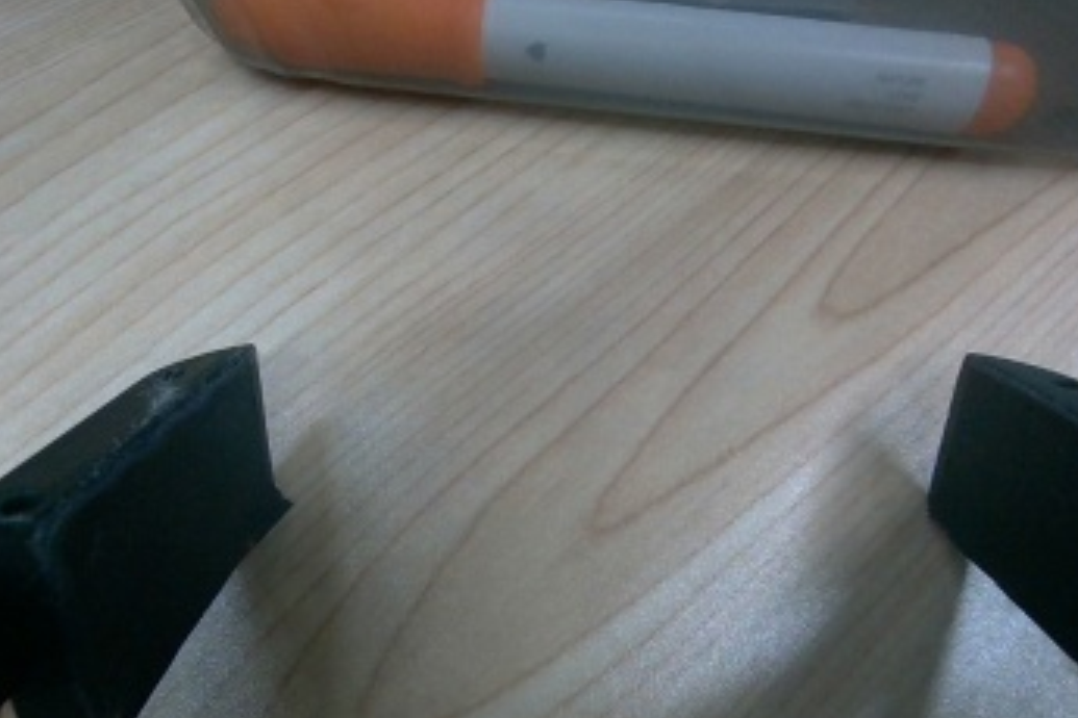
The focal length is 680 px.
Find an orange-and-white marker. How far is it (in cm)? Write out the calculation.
Position in the image: (470, 32)
Edges: (214, 7), (1035, 89)
Size in the image = sqrt((1035 - 214)^2 + (89 - 7)^2) = 825 px
Physical size: about 13.7 cm
Depth = focal length * physical size / size in the image = 680 * 13.7 / 825 = 11.3 cm
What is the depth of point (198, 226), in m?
0.116
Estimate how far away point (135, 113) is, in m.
0.126
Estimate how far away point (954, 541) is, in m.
0.092
